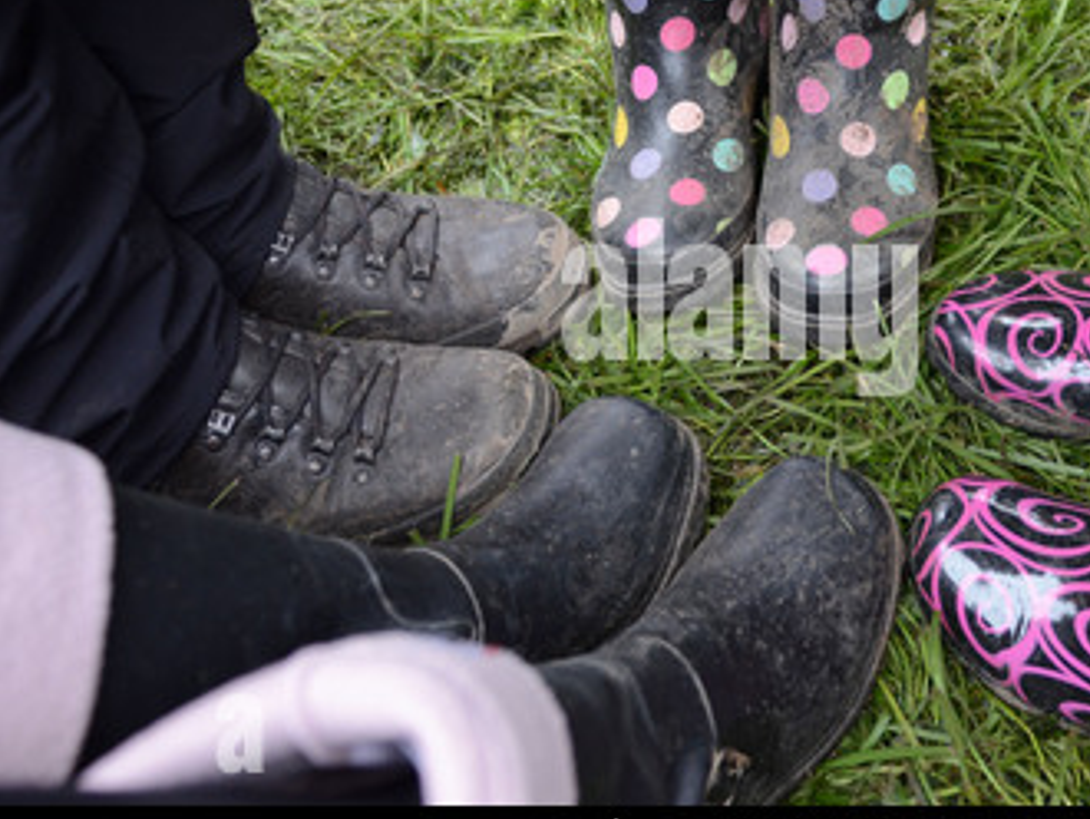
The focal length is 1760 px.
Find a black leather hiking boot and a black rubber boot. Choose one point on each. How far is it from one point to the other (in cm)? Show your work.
Black leather hiking boot: at (364, 434), depth ≈ 93.5 cm
Black rubber boot: at (434, 586), depth ≈ 78.0 cm
Offset across the image ≈ 8.7 cm
Depth offset = 93.5 - 78.0 = 15.5 cm
Total distance = sqrt(offset across the image^2 + depth offset^2) = sqrt(8.7^2 + 15.5^2) = 17.8 cm
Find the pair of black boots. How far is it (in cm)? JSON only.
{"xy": [563, 602], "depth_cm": 86.1}
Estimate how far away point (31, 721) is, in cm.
61.0
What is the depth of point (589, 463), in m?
0.92
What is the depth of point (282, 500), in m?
0.92
